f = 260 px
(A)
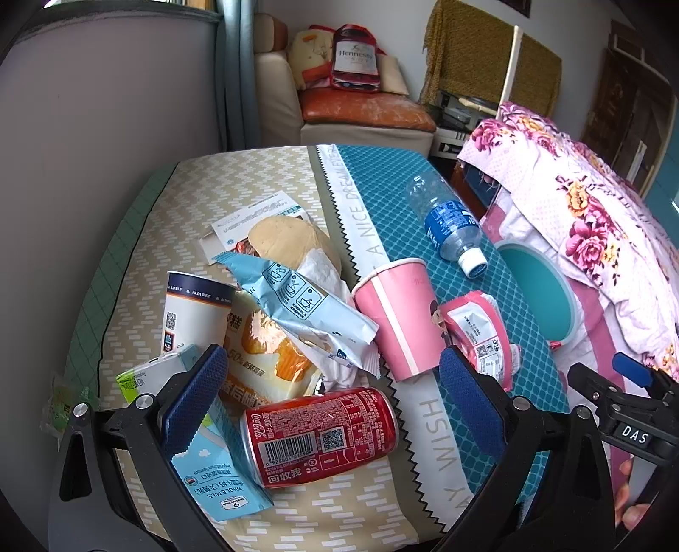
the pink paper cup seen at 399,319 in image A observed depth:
0.186 metres
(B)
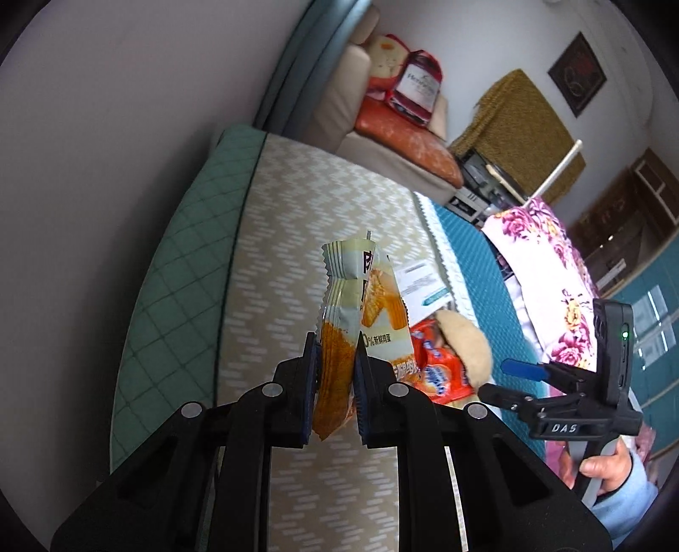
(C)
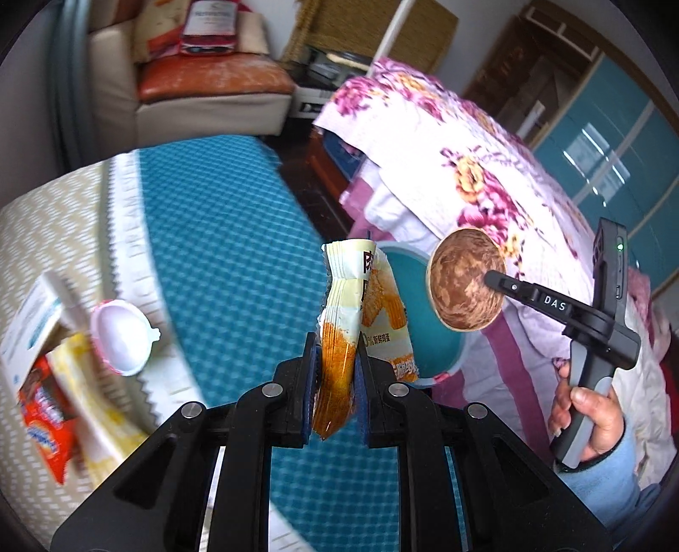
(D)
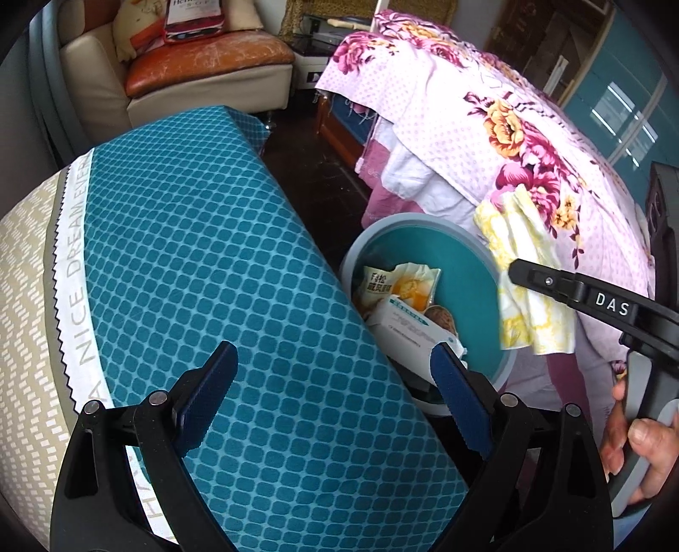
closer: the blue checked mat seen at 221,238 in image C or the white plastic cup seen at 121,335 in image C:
the white plastic cup
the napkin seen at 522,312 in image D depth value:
0.155 metres
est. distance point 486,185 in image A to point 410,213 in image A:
0.558 metres
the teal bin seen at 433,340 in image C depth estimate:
0.450 metres
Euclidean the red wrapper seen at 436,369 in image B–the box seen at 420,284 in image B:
0.103 metres
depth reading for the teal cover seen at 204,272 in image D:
0.167 metres
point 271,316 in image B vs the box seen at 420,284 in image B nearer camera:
point 271,316 in image B
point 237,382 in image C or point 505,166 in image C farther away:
point 505,166 in image C
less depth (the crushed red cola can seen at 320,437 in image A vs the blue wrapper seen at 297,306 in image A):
the crushed red cola can
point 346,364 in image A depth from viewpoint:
0.182 metres
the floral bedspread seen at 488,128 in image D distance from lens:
0.295 metres
